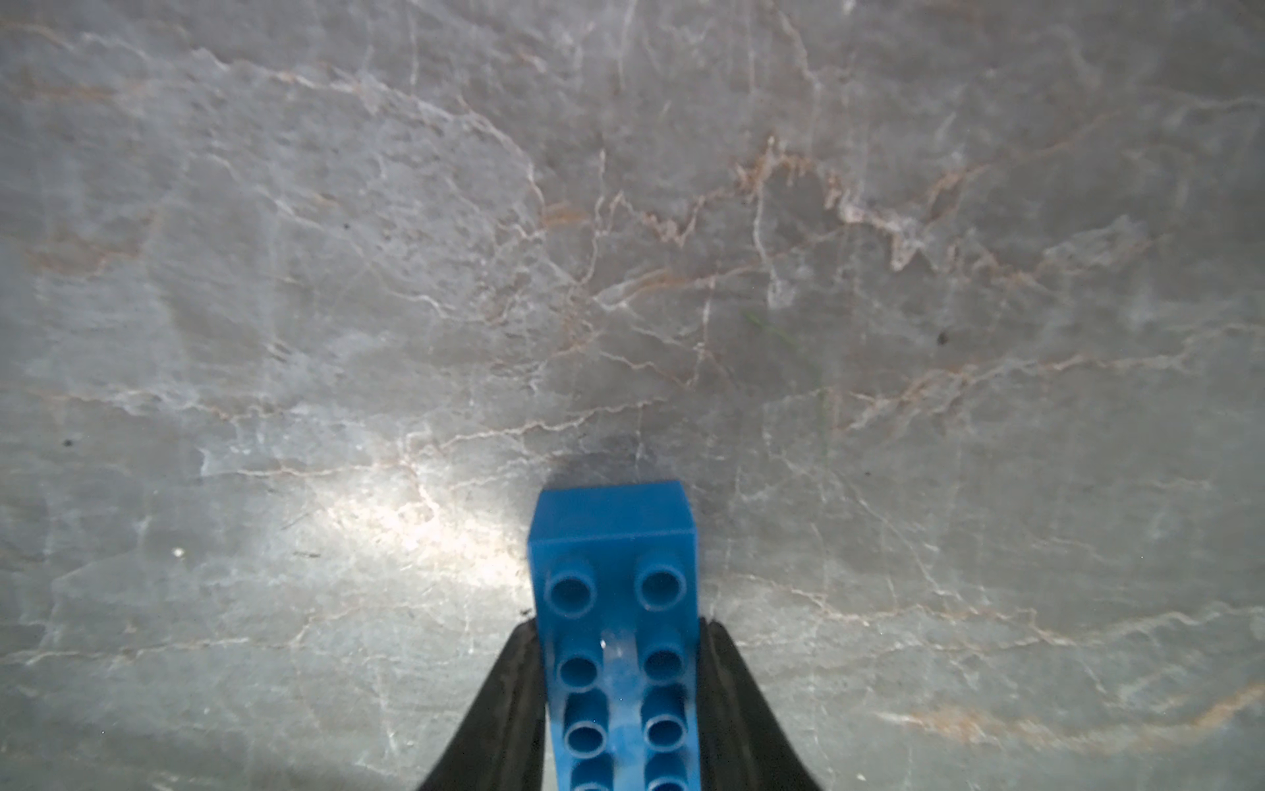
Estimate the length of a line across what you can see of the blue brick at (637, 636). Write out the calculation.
Real span ≈ 3.1 cm
Edges: (540, 638), (698, 636)
Span in the image = √((698 − 540)² + (638 − 636)²) = 158 px
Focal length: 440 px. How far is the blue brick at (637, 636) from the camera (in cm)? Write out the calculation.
Depth = focal length × real span / span in the image = 440 × 3.1 / 158 = 8.6 cm
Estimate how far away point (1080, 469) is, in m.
0.102
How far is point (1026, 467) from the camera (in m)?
0.101
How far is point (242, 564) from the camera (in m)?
0.101
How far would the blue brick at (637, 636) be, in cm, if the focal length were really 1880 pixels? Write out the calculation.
Depth = focal length × real span / span in the image = 1880 × 3.1 / 158 = 36.9 cm
